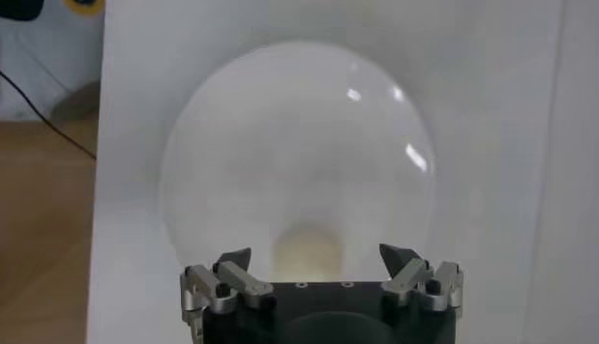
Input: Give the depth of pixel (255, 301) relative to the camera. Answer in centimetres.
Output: 14.8 cm
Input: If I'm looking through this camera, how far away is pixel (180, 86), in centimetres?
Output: 32.6 cm
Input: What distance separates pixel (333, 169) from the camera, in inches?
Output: 14.5 in
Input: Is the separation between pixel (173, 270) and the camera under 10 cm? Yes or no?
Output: no
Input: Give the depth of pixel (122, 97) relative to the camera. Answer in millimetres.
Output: 312 mm
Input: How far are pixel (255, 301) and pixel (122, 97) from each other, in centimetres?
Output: 26.1 cm
